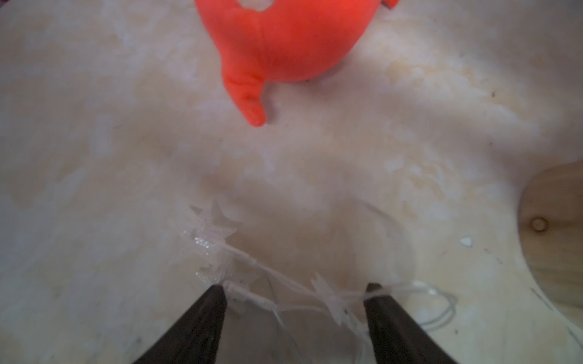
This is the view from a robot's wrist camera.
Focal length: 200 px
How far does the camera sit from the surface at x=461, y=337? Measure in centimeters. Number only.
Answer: 10.7
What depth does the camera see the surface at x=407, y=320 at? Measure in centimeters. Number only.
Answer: 7.0
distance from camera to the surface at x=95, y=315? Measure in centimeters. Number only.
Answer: 9.5
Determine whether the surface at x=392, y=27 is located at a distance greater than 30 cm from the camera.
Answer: no
